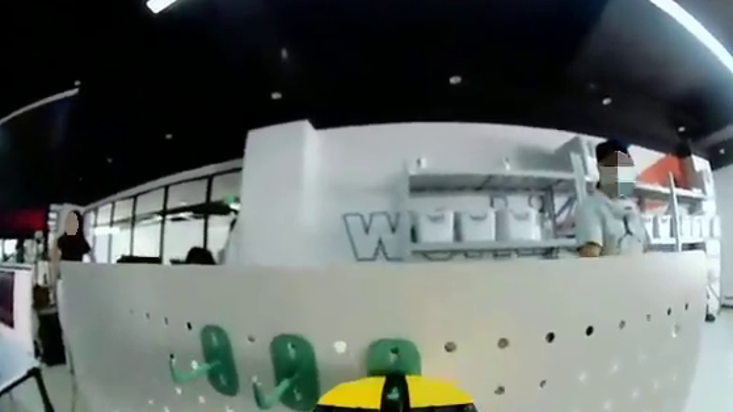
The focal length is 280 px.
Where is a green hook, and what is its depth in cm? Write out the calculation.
Position in the image: (392, 357)
Edges: (366, 357), (420, 355)
Apparent span = √((420 − 366)² + (357 − 355)²) = 54 px
Physical span ≈ 2.5 cm
Distance from the camera = focal length × physical span / apparent span = 280 × 2.5 / 54 = 13.0 cm
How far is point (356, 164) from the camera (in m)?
2.726
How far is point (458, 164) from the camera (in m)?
2.659
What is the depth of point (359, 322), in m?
0.126
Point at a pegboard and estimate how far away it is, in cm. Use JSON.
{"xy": [599, 353], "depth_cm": 11.4}
